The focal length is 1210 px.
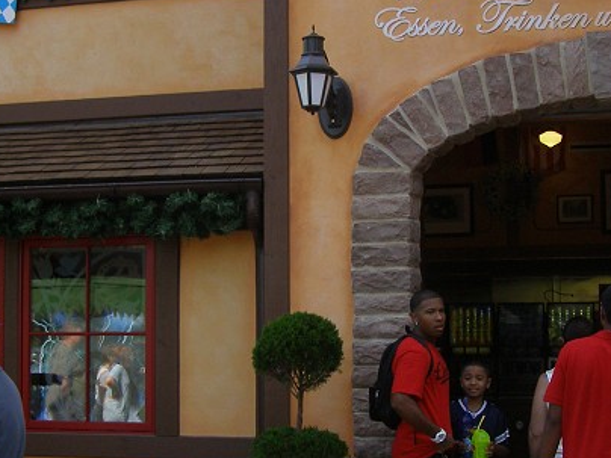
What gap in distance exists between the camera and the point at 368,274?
7245mm

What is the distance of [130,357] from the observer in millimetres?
8514

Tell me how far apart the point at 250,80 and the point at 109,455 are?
2.80 m

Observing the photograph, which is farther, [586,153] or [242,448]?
[586,153]

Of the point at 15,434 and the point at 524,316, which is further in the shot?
the point at 524,316

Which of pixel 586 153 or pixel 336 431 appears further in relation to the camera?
pixel 586 153

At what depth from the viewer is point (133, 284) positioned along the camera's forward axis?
8.53m

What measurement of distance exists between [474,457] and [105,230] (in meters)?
2.98

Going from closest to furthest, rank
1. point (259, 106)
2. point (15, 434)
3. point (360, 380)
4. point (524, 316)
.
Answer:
point (15, 434) < point (360, 380) < point (259, 106) < point (524, 316)

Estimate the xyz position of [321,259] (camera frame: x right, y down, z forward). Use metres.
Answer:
(0.10, 0.18, 7.39)

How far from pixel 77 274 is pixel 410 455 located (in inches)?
123

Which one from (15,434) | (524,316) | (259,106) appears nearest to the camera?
(15,434)

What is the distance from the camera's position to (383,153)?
732 centimetres

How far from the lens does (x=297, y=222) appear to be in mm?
7450

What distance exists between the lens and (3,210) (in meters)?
8.38

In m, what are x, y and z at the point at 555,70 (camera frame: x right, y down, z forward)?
(1.46, -0.93, 7.13)

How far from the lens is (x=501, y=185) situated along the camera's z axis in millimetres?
11105

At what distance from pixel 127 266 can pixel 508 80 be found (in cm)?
303

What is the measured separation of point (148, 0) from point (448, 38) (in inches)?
101

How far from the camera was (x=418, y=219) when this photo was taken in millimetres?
7455

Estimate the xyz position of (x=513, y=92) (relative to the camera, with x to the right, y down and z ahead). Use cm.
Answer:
(123, -80, 719)

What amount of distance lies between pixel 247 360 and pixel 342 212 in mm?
1428

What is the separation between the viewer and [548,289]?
11.2 m
